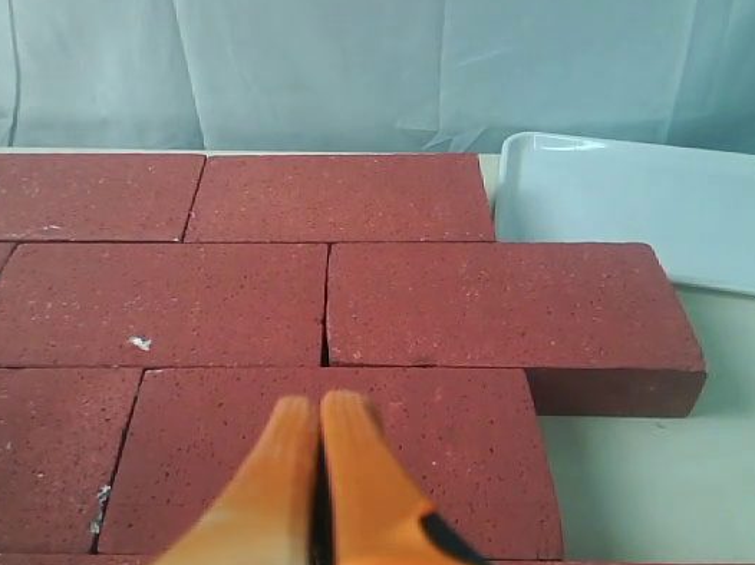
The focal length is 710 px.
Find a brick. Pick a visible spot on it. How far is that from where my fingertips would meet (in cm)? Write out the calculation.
Where the fingertips would meet: pixel (323, 447), depth ≈ 12.0 cm
Brick: pixel (412, 197), depth ≈ 56.7 cm
Ahead = object depth - fingertip depth = 56.7 - 12.0 = 44.7 cm
Right of the fingertips ≈ 6.9 cm
Down from the fingertips ≈ -8.2 cm
Distance = √(ahead² + right² + down²) = √(44.7² + 6.9² + (-8.2)²) = 46.0 cm
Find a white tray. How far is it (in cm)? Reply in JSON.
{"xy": [709, 210], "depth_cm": 62.3}
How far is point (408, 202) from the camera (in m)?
0.56
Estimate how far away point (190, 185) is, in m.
0.58
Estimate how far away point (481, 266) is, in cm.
50.6
